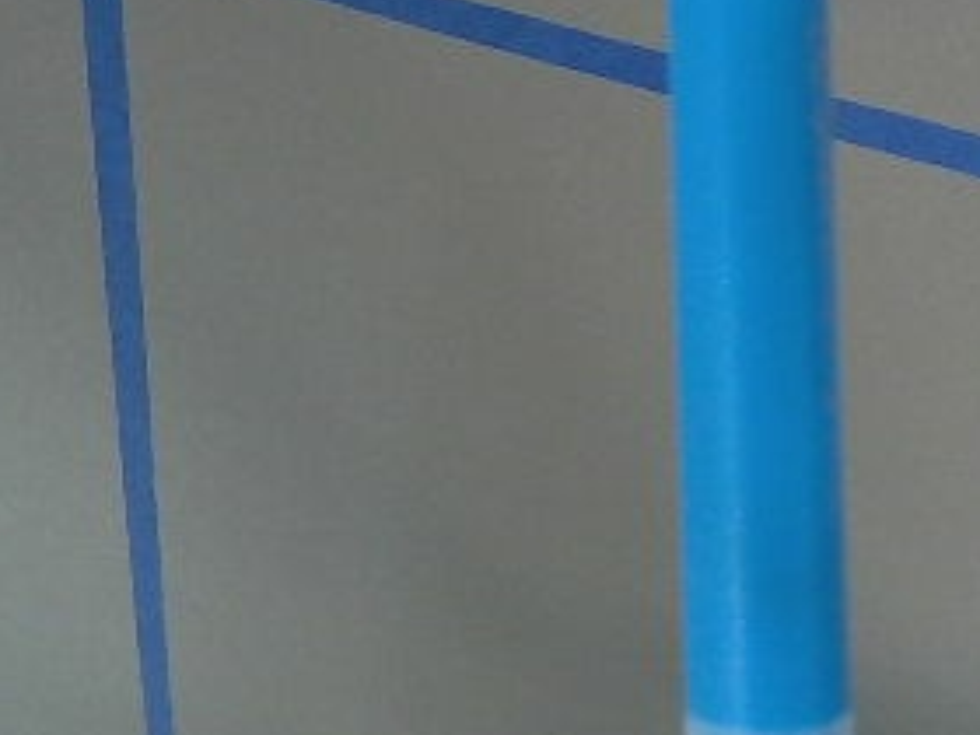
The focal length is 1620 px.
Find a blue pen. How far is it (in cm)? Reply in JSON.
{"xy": [757, 344], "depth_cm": 13.7}
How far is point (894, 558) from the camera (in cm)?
40.0
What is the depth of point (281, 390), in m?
0.42
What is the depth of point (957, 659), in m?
0.42
